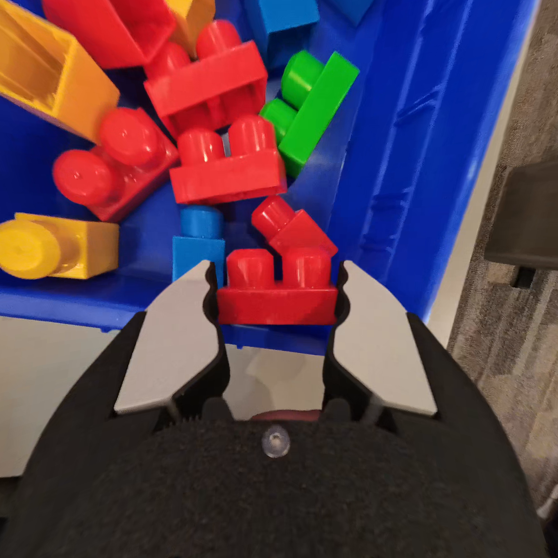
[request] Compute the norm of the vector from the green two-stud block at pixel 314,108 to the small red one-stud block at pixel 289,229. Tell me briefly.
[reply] Looks like 7.2 centimetres.
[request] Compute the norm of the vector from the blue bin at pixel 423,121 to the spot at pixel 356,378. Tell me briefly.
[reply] Looks like 12.9 centimetres.
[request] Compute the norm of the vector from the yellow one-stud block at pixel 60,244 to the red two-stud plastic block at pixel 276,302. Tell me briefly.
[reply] Looks like 10.8 centimetres.
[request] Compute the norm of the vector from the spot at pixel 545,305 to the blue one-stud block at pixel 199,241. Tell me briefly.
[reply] Looks like 179.9 centimetres.
